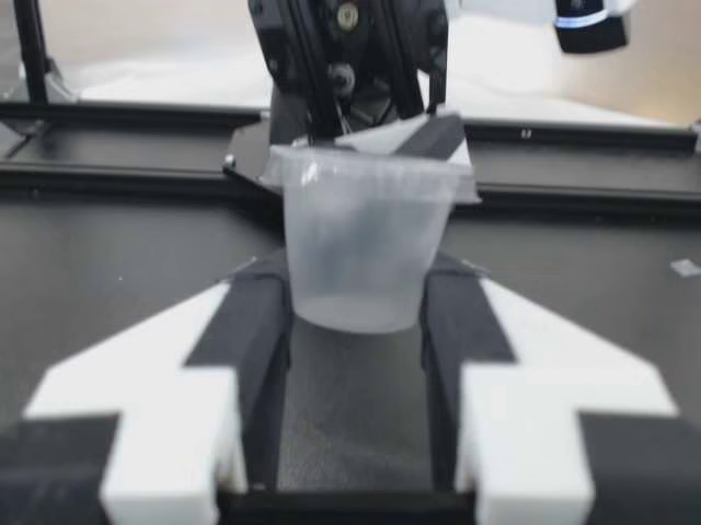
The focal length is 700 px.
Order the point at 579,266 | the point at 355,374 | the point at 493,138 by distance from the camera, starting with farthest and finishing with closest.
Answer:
the point at 493,138 > the point at 579,266 > the point at 355,374

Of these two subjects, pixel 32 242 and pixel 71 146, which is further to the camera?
pixel 71 146

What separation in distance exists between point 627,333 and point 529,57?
19.26 inches

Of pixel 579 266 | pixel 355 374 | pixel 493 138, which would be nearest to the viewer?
pixel 355 374

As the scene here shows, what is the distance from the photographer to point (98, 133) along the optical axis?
2.381 ft

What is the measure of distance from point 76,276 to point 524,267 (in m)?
0.326

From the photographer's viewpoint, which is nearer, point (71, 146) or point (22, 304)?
point (22, 304)

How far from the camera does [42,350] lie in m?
0.408

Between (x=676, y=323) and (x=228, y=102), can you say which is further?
(x=228, y=102)

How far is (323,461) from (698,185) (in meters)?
0.517

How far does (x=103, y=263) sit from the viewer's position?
50.0cm

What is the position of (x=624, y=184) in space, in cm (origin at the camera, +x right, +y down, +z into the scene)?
(26.5, -8.5, 66.7)

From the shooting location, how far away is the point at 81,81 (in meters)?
0.791

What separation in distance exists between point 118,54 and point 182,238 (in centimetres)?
36.3

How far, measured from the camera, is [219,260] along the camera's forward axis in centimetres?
51.1

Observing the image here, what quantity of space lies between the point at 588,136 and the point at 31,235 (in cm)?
55.4

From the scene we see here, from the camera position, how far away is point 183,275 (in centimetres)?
49.0

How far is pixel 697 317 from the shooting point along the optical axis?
0.484m

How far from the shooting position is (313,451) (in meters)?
0.350

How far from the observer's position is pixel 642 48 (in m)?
0.821

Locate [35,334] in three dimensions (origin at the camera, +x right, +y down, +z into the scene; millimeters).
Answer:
(-188, 37, 421)

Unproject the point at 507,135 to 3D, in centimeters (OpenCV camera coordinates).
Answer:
(17.0, -14.6, 73.9)

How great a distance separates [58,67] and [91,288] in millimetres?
405
